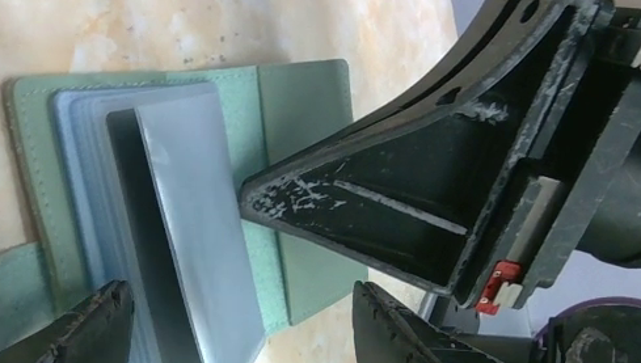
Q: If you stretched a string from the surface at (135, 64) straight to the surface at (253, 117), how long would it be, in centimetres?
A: 5.4
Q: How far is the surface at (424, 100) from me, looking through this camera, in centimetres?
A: 20.1
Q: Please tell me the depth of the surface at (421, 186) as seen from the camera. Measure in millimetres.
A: 200
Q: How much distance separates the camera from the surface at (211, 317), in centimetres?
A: 16.2
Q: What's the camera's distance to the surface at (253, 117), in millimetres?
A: 216
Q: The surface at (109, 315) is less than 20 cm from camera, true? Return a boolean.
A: True
